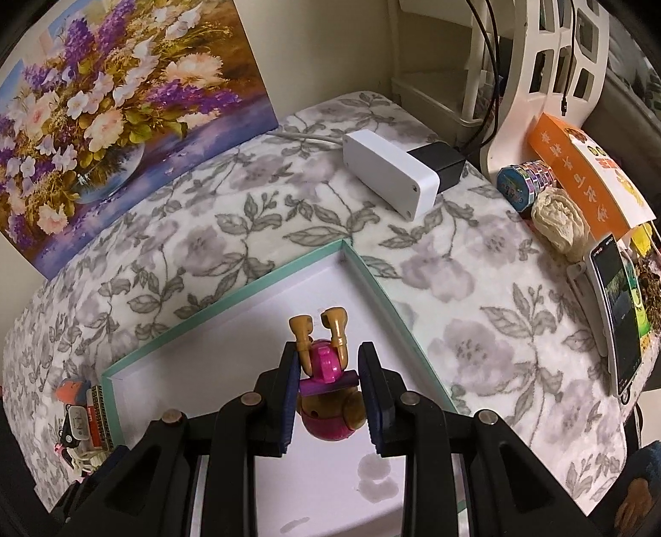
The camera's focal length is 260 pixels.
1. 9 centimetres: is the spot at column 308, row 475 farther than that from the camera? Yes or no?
Yes
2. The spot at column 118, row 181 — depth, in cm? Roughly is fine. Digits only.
30
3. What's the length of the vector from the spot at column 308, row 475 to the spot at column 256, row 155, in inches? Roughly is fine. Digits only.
15
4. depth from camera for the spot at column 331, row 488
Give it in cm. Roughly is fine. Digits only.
15
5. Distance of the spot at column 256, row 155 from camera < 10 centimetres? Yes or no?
No
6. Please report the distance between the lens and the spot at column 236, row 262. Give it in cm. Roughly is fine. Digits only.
25
